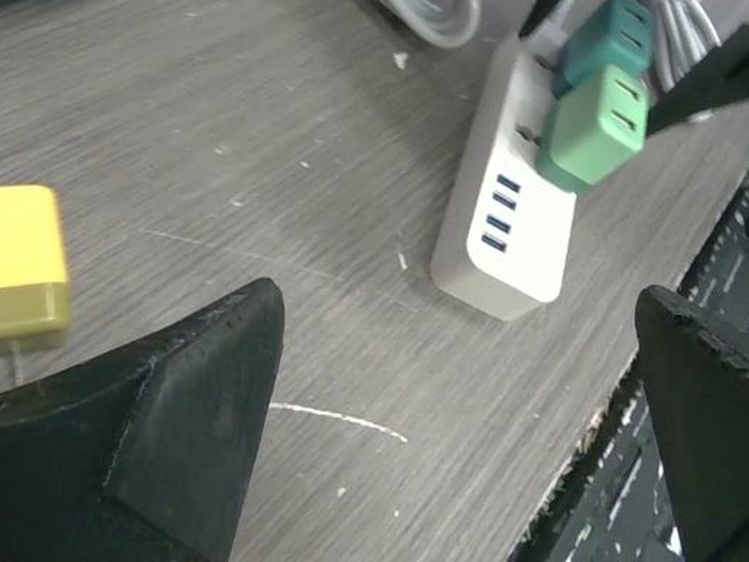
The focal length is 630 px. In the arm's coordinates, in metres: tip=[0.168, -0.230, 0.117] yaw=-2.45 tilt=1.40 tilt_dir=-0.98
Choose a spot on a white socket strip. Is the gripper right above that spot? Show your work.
White socket strip: pixel (504, 237)
Going straight down, the gripper lands at: (315, 385)
Offset right in the picture ~ 0.064 m
Offset up in the picture ~ 0.063 m
Picture right, in the arm's axes = (cos(yaw), sin(yaw)) = (cos(-2.45), sin(-2.45)) = (-0.770, -0.638)
Picture up, in the arm's axes = (-sin(yaw), cos(yaw)) = (0.638, -0.770)
Move = offset right * picture right + offset up * picture up = 0.064 * (-0.770, -0.638) + 0.063 * (0.638, -0.770) = (-0.009, -0.089) m
Goal = tip + move = (0.168, -0.230) + (-0.009, -0.089) = (0.159, -0.319) m
Distance to move = sqrt((-0.009)**2 + (-0.089)**2) = 0.089 m
Lined up (within 0.02 m)? 0.089 >= 0.02, so no
